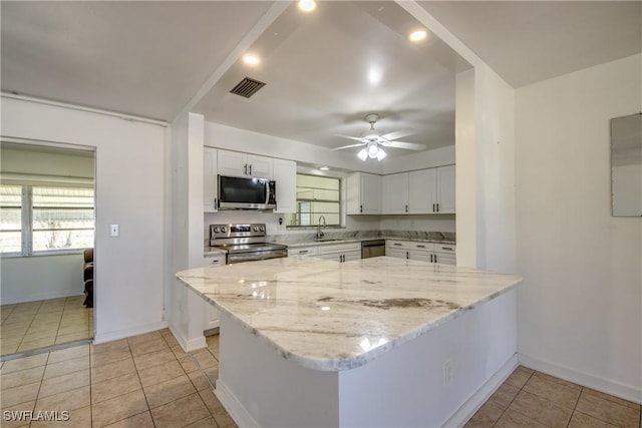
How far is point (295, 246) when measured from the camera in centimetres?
382

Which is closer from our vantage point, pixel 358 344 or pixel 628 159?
pixel 358 344

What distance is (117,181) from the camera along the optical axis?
2.96 metres

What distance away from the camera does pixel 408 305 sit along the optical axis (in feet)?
3.35

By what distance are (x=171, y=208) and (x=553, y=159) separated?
12.1ft

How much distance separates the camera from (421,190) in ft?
15.4

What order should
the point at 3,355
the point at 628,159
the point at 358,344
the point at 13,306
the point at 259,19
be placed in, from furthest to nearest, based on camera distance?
1. the point at 13,306
2. the point at 3,355
3. the point at 628,159
4. the point at 259,19
5. the point at 358,344

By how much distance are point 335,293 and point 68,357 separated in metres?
2.84

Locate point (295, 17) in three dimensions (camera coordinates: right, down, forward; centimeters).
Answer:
(-13, -98, 140)

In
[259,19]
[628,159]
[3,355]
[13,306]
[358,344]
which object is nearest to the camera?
[358,344]

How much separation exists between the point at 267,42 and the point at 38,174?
15.4 ft

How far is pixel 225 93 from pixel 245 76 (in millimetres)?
304

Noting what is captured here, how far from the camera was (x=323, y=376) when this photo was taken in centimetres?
111

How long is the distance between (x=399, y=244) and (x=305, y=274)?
11.4 feet

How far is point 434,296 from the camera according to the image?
1.13 metres

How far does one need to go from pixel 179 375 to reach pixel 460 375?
2.08 meters

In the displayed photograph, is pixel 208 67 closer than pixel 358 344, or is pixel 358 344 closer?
pixel 358 344

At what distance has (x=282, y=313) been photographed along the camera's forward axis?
3.12 feet

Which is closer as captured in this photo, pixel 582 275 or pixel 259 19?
pixel 259 19

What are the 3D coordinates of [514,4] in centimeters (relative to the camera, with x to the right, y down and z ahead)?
(98, -106, 143)

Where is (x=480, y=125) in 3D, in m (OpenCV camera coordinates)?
(1.11, -0.61, 1.95)

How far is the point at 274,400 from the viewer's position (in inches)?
54.4

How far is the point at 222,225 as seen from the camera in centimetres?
367
